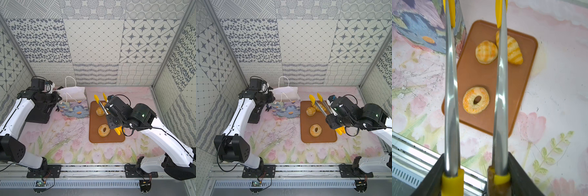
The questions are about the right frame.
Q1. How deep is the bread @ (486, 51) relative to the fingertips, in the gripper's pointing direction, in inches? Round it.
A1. 13 inches

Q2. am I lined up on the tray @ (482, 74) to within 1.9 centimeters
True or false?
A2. false

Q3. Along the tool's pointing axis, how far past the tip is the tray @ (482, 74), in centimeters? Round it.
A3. 35 centimeters

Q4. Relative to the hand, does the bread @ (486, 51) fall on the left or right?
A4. right

